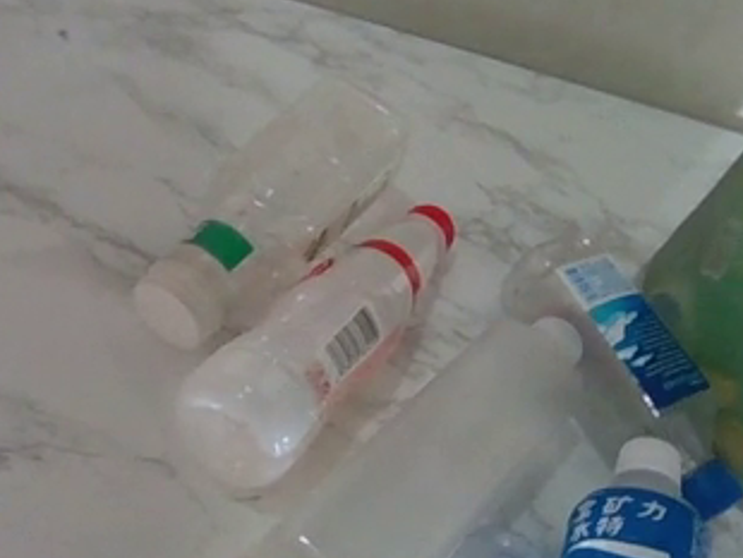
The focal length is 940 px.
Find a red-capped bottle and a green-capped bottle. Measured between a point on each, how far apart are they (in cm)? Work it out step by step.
Red-capped bottle: at (305, 353), depth ≈ 38.9 cm
Green-capped bottle: at (267, 195), depth ≈ 43.6 cm
Difference in the image plane ≈ 7.5 cm
Depth difference = 43.6 - 38.9 = 4.7 cm
Total distance = √(difference in the image plane² + depth difference²) = √(7.5² + 4.7²) = 8.9 cm
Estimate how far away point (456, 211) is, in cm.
55.8
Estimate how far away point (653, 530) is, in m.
0.399
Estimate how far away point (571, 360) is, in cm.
46.5
